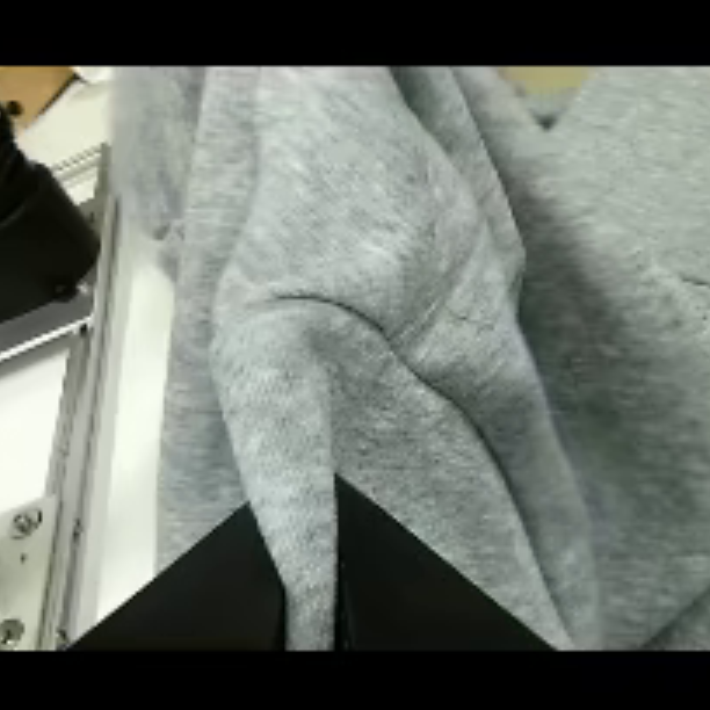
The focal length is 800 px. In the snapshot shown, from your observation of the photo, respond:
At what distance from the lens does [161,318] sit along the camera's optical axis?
58.1 cm

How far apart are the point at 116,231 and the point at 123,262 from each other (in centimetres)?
5.7

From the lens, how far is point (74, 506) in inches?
17.98

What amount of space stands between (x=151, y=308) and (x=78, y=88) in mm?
579

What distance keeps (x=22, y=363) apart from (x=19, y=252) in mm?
85

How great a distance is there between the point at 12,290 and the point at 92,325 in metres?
0.069

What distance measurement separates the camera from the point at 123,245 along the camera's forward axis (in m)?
0.685

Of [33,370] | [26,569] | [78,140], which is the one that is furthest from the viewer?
[78,140]

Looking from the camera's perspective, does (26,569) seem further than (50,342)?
No

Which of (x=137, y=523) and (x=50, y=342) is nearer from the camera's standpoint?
(x=137, y=523)

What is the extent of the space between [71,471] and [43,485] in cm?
2.2

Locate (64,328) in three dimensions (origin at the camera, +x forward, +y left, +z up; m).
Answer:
(0.590, 0.218, 0.020)

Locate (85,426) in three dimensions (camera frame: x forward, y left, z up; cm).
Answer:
(51.6, 17.8, -4.7)

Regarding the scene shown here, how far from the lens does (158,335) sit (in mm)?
567

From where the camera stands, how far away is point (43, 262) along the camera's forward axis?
1.965 feet

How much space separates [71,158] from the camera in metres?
0.834

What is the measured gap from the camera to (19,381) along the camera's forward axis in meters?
0.587

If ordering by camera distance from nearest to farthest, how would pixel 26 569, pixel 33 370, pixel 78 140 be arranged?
pixel 26 569 → pixel 33 370 → pixel 78 140

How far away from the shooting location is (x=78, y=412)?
53.0 cm

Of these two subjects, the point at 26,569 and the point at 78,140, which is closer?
the point at 26,569

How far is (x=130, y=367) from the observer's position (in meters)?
0.552

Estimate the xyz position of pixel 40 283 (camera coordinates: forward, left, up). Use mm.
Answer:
(602, 241, 55)

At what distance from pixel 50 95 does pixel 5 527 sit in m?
0.748
